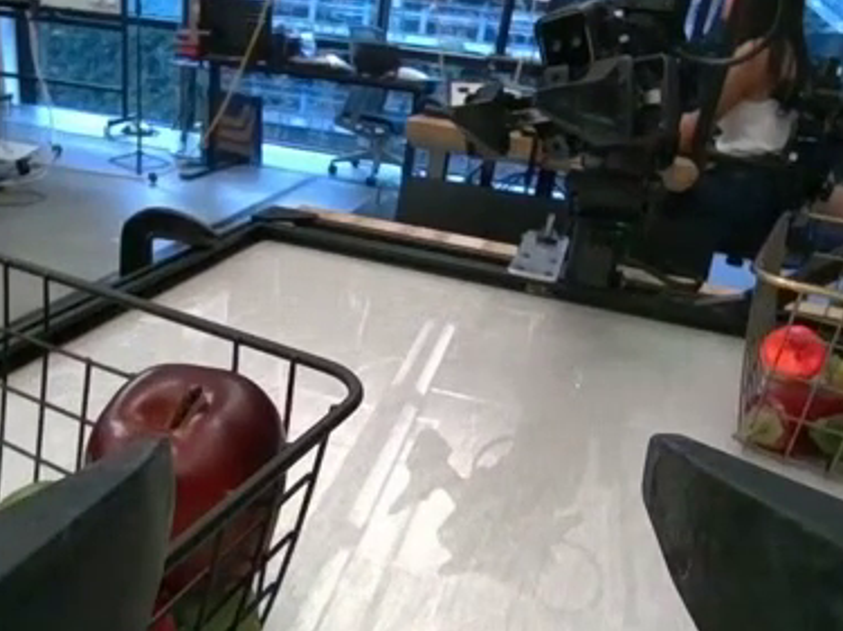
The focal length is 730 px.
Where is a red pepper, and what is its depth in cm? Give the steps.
Location: (792, 349)
Edges: (760, 352), (828, 352)
Apparent size = 828 - 760 = 68 px
True size ~ 4.7 cm
Depth = focal length * true size / apparent size = 730 * 4.7 / 68 = 50.5 cm
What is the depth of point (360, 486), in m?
0.414
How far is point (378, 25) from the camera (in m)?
3.999
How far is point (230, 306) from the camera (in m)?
0.636
